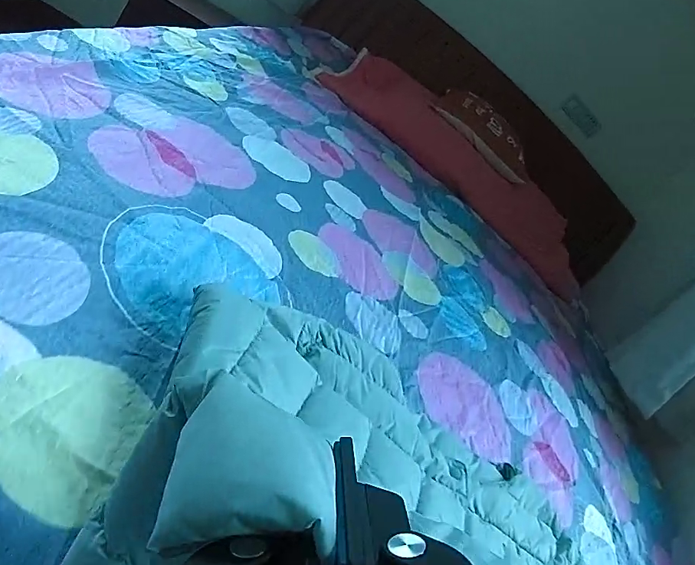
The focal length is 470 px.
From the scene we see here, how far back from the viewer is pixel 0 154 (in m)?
0.284

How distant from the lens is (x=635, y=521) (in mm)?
630

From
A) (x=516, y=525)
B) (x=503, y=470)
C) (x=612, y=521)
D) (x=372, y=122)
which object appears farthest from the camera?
(x=372, y=122)

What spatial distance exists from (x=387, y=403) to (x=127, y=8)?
1.625m

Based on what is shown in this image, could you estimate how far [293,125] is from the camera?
2.513 feet

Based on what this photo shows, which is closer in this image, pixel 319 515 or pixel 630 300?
pixel 319 515

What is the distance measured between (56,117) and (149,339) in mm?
260

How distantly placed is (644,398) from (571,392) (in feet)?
0.666

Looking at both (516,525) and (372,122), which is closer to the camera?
(516,525)

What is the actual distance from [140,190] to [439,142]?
40.62 inches

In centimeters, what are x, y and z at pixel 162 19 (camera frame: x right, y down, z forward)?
(-59.7, -89.5, 131.4)

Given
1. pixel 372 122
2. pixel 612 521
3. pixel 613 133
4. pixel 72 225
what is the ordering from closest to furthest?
pixel 72 225 → pixel 612 521 → pixel 372 122 → pixel 613 133

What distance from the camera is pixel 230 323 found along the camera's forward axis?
0.894 ft

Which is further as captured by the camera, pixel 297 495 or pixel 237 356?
pixel 237 356

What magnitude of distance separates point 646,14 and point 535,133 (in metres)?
0.740

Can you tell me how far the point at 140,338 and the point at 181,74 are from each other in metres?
0.508

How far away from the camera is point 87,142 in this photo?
1.218 ft

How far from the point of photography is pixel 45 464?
0.180 m

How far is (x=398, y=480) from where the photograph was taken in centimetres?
29.4

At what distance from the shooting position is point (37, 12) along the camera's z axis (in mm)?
1559

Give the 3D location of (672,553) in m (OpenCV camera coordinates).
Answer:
(0.641, 0.494, 0.638)

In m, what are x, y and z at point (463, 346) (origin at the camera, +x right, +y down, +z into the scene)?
(0.150, 0.081, 0.593)

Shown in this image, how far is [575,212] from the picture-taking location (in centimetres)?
165.7
